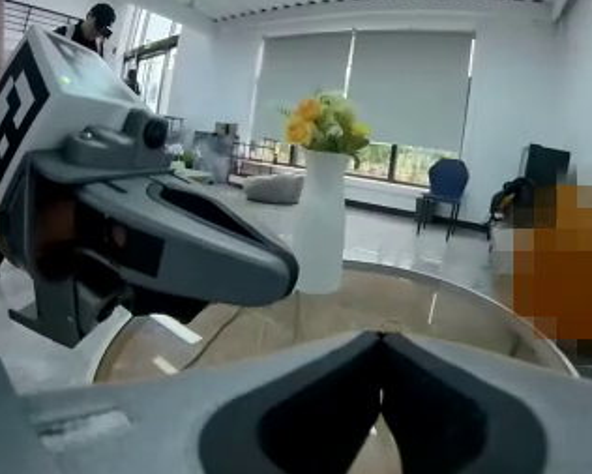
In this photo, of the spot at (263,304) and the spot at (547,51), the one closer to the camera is the spot at (263,304).
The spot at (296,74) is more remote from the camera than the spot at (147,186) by 3.88 meters.
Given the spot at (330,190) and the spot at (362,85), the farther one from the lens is the spot at (362,85).
